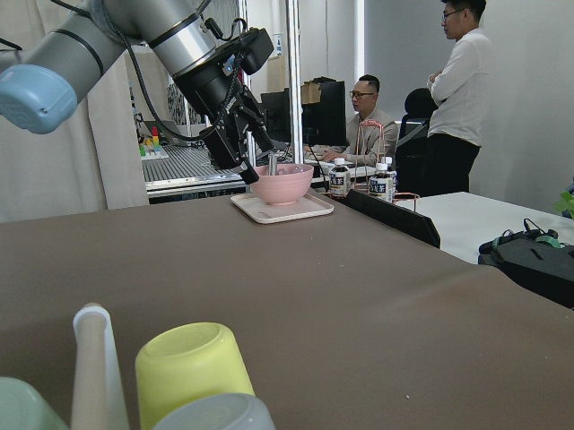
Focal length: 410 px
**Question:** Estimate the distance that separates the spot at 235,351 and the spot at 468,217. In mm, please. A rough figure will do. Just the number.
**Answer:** 1238

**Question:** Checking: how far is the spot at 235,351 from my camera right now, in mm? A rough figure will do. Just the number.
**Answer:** 248

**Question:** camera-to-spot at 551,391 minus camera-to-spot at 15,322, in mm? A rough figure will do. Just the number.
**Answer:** -194

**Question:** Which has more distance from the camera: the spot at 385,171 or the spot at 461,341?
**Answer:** spot at 385,171

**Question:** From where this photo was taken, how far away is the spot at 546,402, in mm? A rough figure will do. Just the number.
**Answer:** 395

